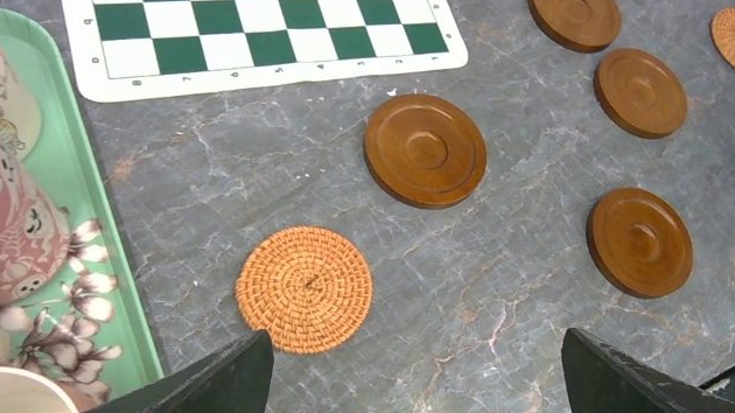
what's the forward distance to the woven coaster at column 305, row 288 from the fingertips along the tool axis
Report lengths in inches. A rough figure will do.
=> 6
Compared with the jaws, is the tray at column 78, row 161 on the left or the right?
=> left
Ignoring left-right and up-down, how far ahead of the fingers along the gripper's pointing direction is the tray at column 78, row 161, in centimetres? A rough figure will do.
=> 22
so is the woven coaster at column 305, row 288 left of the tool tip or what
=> yes
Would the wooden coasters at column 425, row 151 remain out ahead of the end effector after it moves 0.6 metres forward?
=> no
